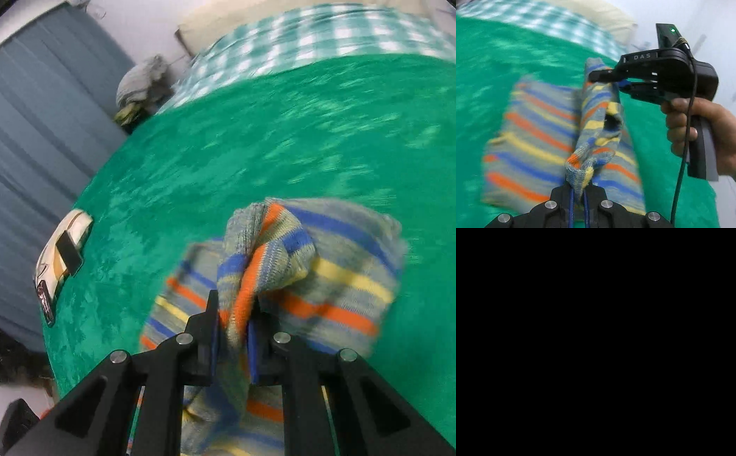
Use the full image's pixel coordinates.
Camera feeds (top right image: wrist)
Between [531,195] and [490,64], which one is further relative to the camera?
[490,64]

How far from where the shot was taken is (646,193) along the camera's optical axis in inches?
9.05

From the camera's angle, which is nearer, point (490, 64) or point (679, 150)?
point (679, 150)

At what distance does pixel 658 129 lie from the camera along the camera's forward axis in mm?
473

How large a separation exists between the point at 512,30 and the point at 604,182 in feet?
2.40

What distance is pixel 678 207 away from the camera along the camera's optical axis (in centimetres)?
25.0

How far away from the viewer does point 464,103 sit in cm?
16.2

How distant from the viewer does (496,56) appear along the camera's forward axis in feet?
1.00

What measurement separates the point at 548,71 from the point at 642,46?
169.0cm

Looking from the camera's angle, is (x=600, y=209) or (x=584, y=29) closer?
(x=600, y=209)

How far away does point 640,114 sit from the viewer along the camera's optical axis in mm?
476

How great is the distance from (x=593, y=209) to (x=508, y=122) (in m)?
0.15

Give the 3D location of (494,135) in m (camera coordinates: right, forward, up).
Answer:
(-0.129, 0.161, -0.024)

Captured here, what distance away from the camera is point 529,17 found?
2.965ft

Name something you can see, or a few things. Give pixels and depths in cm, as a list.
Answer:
- green-and-white checked cloth (542, 21): 94.2 cm
- small striped knit garment (534, 141): 15.4 cm

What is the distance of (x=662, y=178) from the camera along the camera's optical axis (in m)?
0.29

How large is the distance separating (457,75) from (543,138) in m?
0.22

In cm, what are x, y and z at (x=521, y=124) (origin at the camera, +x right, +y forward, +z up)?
(-9.0, 16.9, -1.1)
